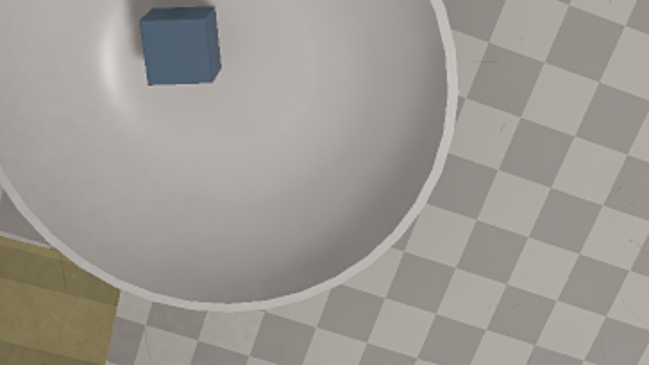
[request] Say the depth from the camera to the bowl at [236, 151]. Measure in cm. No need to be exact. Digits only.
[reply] 33
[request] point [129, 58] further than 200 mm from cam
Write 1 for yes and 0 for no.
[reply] 1
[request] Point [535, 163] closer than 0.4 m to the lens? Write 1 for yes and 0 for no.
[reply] 1
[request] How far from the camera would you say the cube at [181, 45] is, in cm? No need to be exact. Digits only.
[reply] 29
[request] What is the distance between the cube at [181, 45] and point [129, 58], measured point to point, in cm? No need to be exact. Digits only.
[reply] 3
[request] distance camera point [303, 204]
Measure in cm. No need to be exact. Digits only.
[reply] 32
